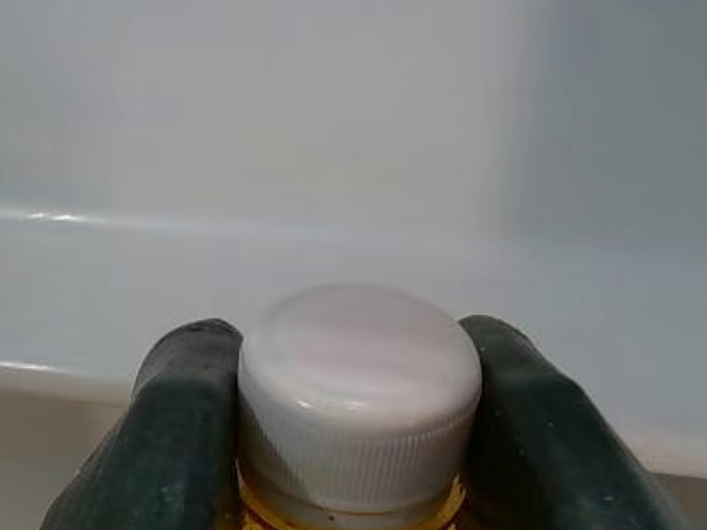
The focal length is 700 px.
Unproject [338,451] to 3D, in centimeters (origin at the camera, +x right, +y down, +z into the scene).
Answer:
(-0.2, 1.9, 7.0)

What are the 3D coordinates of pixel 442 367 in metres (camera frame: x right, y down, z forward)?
(0.010, 0.011, 0.078)

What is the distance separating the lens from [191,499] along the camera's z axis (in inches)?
2.29

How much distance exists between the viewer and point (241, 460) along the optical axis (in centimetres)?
7.9

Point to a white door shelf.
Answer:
(260,293)

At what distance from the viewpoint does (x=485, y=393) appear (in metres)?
0.079

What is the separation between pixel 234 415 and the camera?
0.244 ft

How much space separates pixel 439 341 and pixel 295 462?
23 mm

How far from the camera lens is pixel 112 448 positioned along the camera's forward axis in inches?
2.50

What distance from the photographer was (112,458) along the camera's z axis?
0.202 ft

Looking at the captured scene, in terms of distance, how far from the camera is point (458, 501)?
0.084 metres

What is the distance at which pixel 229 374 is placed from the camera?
0.078 metres

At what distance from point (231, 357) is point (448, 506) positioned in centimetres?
3.1

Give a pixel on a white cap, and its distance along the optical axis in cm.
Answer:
(358,391), 7.1 cm
